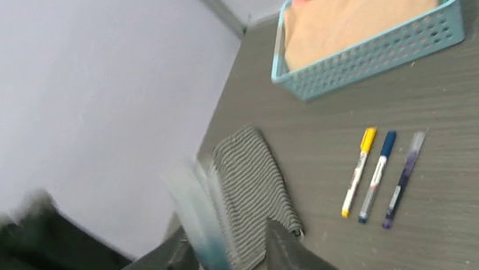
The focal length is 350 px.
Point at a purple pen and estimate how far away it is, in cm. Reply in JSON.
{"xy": [419, 136], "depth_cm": 47.1}
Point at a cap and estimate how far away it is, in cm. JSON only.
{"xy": [369, 134], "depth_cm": 51.9}
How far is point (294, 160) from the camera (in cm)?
61.7
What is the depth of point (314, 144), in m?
0.598
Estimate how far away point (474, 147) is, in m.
0.421
